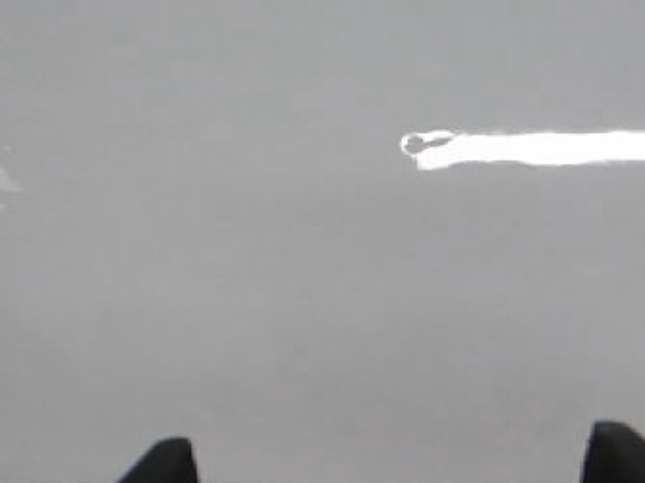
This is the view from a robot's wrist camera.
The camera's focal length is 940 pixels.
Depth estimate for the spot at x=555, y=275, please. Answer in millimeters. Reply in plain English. The depth of the spot at x=555, y=275 is 335 millimeters.
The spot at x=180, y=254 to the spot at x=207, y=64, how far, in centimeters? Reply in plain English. Straight-line distance, the spot at x=180, y=254 to the spot at x=207, y=64: 7.1 centimeters.
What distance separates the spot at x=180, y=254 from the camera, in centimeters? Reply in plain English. The distance from the camera to the spot at x=180, y=254 is 36.1 centimeters.
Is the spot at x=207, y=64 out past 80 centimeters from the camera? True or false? False
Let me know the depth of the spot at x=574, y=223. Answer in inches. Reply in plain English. In camera coordinates, the spot at x=574, y=223 has a depth of 13.1 inches.
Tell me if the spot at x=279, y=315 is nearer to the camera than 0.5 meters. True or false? True
